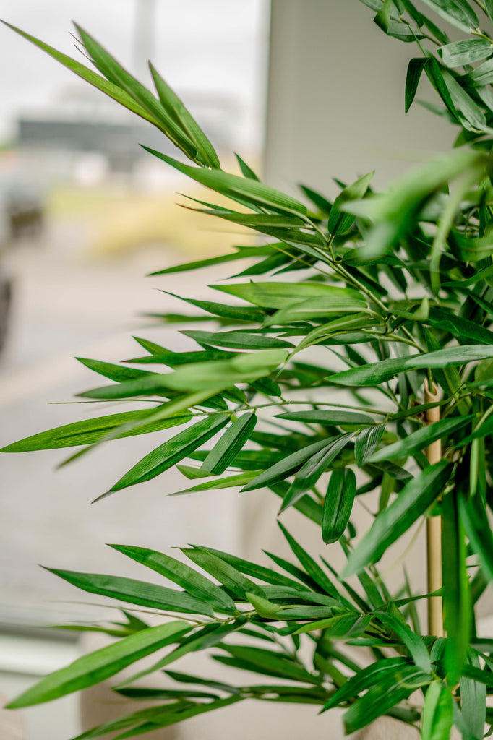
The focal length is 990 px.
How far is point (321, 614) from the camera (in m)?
0.824
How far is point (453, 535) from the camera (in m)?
0.697
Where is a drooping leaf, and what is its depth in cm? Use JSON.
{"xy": [455, 588], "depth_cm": 67.4}
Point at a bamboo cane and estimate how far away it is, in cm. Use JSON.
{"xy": [433, 528], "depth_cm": 92.3}
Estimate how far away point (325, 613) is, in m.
0.828
